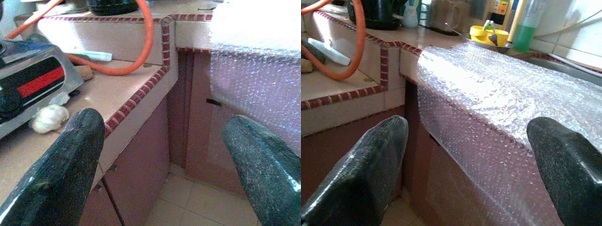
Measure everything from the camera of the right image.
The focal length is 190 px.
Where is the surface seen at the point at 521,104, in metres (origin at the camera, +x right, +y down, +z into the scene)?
(0.104, -0.008, 0.278)

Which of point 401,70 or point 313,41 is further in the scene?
point 313,41

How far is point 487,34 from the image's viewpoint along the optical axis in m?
0.508

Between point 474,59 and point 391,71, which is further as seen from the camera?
point 391,71

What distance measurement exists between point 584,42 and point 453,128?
2.057 ft

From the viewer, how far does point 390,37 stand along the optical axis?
50.1cm

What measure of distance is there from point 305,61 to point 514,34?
632 mm

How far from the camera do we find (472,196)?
0.478 metres

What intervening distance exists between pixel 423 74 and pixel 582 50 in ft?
2.089

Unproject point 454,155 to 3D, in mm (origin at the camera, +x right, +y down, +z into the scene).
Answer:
(6, 109, 456)

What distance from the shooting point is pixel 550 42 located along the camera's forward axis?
75.4 centimetres

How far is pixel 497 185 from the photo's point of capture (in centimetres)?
36.6

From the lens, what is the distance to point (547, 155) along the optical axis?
0.272 ft

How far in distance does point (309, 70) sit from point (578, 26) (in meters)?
0.869

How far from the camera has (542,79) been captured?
332 millimetres

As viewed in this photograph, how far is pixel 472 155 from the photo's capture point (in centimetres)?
39.3

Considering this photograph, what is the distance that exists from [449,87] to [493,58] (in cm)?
13.4

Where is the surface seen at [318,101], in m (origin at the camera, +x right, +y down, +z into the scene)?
(-0.271, -0.018, 0.384)

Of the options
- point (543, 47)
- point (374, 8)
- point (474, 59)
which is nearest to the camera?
point (474, 59)

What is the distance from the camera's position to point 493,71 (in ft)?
1.120

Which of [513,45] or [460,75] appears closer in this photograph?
[460,75]

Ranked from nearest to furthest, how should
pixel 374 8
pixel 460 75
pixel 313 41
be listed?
1. pixel 460 75
2. pixel 374 8
3. pixel 313 41

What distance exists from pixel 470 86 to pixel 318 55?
469 millimetres
